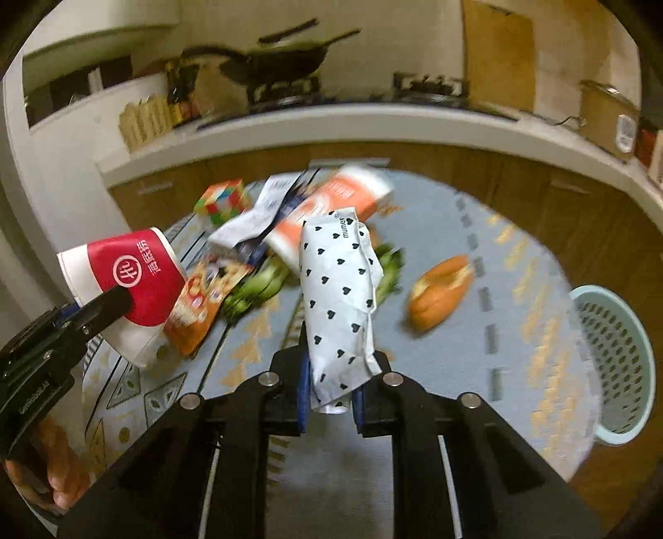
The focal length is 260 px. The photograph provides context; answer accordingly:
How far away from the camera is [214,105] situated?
2.337 feet

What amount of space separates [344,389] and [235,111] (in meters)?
0.727

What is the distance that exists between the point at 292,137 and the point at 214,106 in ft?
1.944

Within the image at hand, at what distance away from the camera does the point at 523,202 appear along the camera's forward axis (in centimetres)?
41.8

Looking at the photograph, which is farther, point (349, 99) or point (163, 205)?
point (163, 205)

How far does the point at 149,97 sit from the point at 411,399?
0.937 metres

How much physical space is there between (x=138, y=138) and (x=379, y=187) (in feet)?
2.484

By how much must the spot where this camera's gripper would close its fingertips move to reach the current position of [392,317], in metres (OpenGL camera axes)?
(0.051, -0.004, -0.079)

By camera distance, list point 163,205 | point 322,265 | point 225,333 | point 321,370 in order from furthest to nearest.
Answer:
1. point 163,205
2. point 225,333
3. point 322,265
4. point 321,370

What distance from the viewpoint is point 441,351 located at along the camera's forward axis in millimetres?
177

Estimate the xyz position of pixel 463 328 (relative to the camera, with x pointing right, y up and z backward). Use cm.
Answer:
(10.9, -4.9, -18.6)

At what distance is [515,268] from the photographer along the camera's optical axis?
8.62 inches

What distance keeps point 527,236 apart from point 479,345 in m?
0.210

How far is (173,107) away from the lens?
628 millimetres

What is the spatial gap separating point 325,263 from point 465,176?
0.438m

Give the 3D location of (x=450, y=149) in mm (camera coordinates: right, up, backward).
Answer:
(213, 214, -382)

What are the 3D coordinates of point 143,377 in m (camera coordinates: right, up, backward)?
(-0.185, -0.107, -0.186)

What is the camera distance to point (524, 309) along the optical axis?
0.184 metres

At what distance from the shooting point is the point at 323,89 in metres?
0.791

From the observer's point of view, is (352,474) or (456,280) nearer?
(352,474)

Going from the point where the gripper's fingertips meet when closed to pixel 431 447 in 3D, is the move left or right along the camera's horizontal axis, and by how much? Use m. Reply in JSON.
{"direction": "right", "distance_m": 0.024}

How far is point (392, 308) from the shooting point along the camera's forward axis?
214 mm

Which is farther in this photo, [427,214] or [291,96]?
[291,96]

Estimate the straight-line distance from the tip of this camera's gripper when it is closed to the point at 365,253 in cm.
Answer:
4.9

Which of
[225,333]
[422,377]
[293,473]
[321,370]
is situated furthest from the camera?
[225,333]

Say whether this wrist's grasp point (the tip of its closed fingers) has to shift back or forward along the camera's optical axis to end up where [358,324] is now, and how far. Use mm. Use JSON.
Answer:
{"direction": "back", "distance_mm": 42}

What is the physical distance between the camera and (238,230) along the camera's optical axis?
10.29 inches
